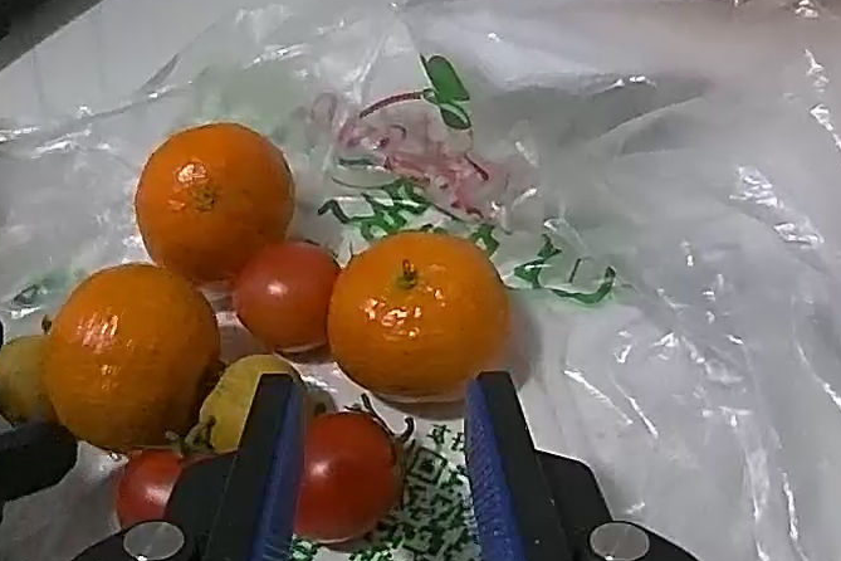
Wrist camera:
the orange span across = 4.0 centimeters
true distance the orange near column 416, row 307 to the tomato near column 347, row 473 = 3.7 centimeters
